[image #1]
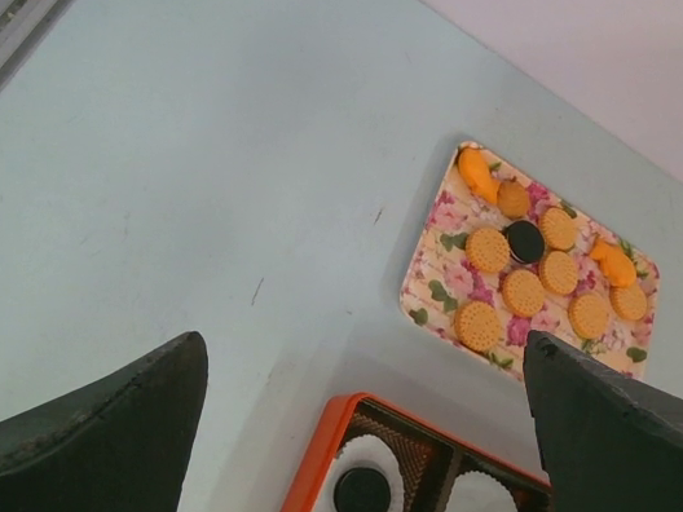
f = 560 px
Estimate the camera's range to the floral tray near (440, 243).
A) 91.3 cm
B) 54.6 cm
B
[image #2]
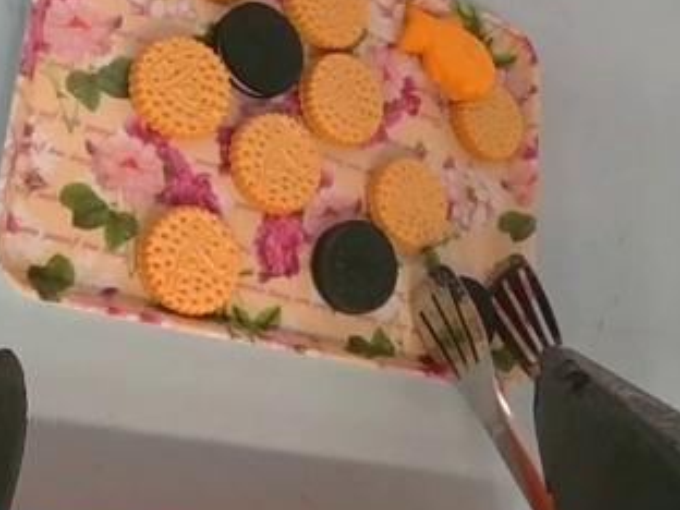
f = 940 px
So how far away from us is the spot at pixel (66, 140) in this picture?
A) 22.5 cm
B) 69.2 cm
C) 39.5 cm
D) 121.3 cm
C
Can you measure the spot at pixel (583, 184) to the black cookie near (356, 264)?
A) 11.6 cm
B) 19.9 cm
B
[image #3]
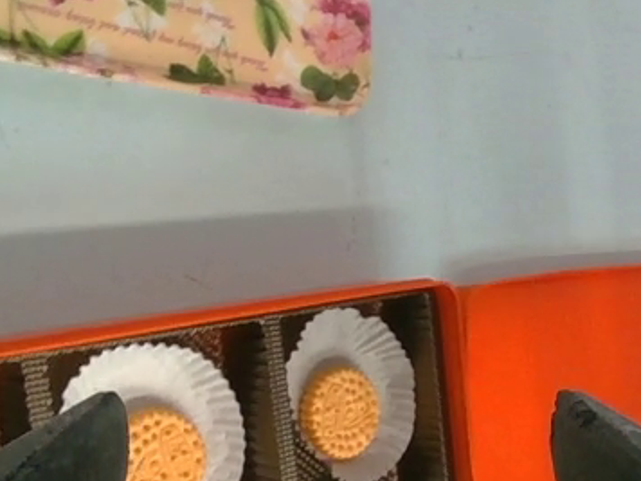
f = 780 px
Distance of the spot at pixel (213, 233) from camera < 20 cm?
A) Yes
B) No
B
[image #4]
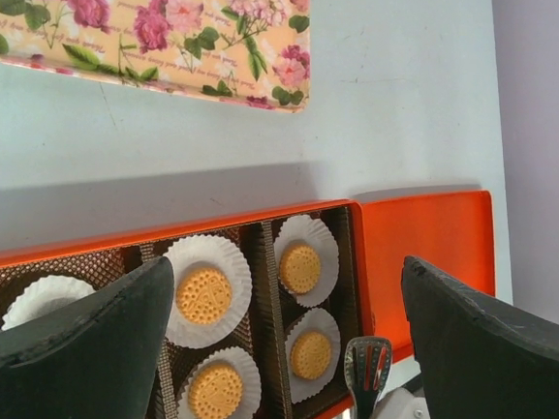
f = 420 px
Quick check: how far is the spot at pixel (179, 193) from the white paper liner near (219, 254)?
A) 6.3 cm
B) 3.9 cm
A
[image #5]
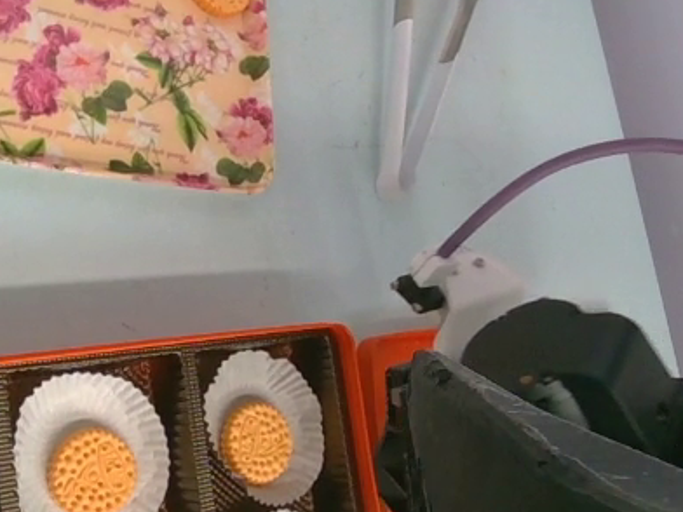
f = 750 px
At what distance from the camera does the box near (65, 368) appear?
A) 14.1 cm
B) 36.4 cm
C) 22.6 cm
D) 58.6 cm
B
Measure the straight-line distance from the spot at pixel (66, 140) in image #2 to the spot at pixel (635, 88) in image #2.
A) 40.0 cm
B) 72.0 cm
A
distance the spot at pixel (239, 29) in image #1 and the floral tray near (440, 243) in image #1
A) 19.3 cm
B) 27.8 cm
B
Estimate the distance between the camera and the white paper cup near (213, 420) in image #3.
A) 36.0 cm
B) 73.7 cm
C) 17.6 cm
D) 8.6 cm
A
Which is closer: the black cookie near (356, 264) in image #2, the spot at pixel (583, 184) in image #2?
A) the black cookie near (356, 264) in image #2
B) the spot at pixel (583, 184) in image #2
A
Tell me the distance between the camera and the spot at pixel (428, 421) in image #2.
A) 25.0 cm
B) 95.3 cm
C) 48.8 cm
C
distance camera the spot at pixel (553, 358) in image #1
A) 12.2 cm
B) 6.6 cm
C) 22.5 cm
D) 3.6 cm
A
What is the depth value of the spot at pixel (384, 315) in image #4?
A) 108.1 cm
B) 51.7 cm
B
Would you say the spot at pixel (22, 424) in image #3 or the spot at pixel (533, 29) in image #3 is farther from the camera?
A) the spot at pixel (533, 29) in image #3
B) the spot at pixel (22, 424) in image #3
A
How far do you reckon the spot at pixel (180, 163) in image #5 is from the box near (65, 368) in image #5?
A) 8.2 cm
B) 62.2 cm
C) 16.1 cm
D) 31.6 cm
C
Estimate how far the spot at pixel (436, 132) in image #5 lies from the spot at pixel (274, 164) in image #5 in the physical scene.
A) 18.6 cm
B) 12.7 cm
A
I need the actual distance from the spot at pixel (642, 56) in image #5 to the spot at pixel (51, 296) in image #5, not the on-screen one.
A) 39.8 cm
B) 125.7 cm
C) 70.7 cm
C
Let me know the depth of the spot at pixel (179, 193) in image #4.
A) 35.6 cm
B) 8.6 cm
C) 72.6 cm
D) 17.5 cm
A
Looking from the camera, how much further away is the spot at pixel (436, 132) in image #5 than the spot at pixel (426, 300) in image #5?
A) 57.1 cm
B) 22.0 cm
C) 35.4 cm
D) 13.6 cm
B
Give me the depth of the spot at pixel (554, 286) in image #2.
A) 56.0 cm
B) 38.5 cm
A
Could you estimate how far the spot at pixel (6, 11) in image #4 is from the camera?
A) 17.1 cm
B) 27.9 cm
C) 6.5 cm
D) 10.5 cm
B
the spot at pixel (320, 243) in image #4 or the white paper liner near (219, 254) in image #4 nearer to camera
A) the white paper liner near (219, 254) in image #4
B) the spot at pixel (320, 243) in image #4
A
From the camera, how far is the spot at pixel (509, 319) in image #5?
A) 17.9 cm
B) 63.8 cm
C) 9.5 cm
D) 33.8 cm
D
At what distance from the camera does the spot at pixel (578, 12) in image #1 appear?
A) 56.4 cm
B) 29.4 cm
A
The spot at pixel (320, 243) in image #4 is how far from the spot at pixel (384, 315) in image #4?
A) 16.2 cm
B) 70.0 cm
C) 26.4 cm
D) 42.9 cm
A
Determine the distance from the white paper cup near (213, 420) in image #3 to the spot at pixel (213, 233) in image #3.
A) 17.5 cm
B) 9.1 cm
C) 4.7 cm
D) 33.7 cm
B
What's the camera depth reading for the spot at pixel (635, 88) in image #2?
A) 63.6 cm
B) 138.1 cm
A
